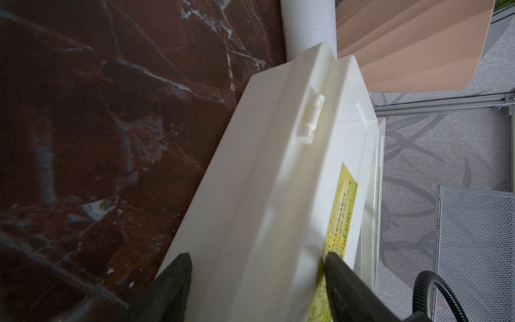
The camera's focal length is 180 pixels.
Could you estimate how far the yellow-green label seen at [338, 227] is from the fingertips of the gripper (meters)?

0.051

